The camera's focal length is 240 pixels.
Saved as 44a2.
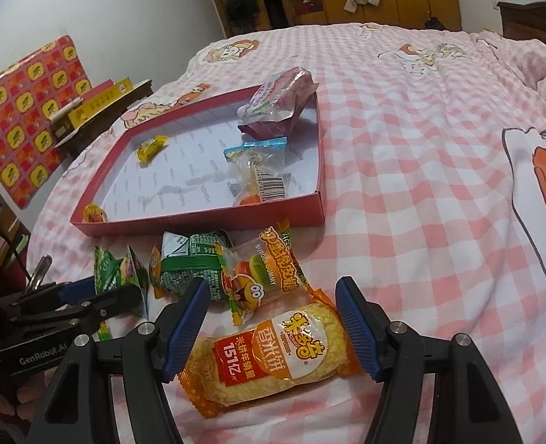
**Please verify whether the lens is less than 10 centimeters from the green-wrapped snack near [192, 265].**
No.

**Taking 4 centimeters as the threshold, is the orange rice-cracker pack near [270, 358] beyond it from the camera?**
Yes.

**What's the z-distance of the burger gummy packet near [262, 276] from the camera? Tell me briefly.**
Somewhere near 12.9 centimeters.

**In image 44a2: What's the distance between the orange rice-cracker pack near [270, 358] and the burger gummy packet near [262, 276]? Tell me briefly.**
4.5 centimeters or so.

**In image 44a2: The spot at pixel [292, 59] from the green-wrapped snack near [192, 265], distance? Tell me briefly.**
It's about 63.8 centimeters.

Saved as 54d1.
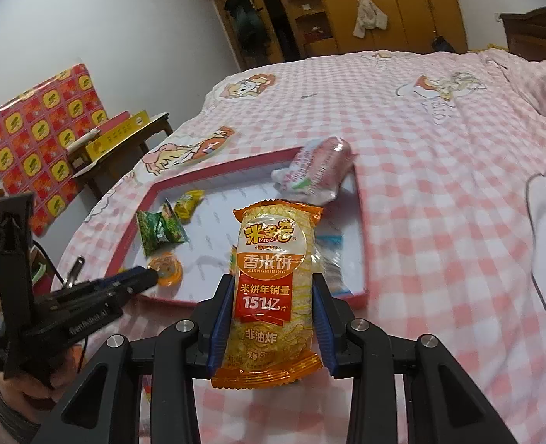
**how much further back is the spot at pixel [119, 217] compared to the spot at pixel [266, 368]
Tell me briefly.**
Estimated 26.2 centimeters.

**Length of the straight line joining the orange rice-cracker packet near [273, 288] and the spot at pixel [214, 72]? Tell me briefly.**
They're about 304.9 centimeters apart.

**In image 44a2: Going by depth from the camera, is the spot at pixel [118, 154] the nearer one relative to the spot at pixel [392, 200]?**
No.

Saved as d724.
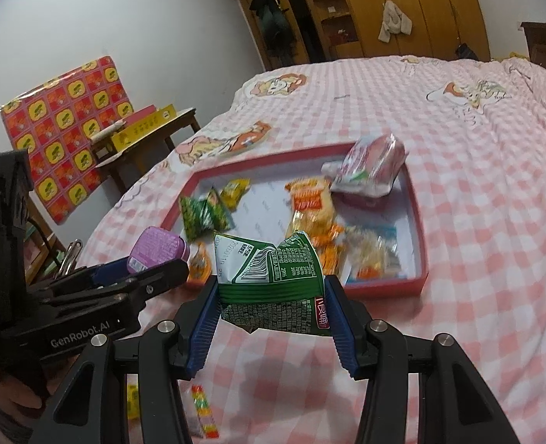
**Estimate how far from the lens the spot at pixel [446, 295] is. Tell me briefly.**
I'd estimate 13.8 centimeters.

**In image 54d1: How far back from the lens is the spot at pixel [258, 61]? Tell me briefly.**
It's roughly 260.3 centimeters from the lens.

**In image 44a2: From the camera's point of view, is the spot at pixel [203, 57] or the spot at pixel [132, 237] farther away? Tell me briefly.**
Probably the spot at pixel [203, 57].

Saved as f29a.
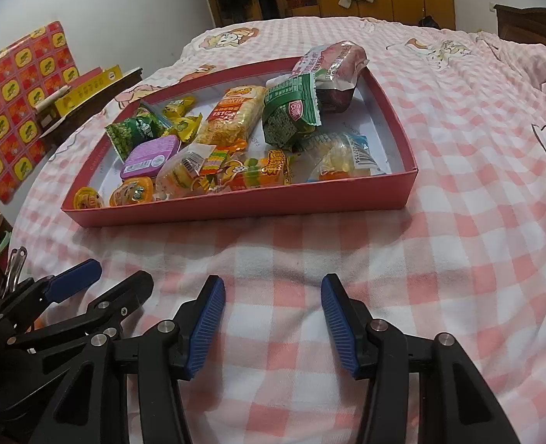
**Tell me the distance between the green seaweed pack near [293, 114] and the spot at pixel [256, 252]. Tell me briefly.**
I get 8.2 centimeters.

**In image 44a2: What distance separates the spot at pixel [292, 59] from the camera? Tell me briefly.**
Roughly 54.9 centimeters from the viewpoint.

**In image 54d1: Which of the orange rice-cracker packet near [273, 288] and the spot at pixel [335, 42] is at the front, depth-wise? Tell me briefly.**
Looks like the orange rice-cracker packet near [273, 288].

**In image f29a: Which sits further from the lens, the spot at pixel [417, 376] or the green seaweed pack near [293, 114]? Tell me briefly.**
Probably the green seaweed pack near [293, 114].

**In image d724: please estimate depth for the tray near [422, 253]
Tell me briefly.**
It's about 14.9 centimeters away.

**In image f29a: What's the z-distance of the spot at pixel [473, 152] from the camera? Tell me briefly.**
The spot at pixel [473, 152] sits about 12.9 centimeters away.

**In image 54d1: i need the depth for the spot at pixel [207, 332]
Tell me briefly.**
The depth is 7.5 centimeters.

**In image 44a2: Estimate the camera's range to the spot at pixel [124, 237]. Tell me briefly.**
20.3 centimeters, roughly.

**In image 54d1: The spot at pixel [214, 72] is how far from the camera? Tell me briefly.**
About 242.3 centimeters from the camera.

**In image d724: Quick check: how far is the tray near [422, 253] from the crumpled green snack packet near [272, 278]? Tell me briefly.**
It comes to 12.0 centimeters.

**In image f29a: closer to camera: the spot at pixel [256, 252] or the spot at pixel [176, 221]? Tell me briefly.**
It looks like the spot at pixel [256, 252] is nearer.

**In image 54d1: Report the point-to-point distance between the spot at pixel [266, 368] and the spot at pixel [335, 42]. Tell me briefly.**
Estimated: 296.4 centimeters.

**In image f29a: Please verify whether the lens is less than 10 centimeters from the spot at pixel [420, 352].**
Yes.

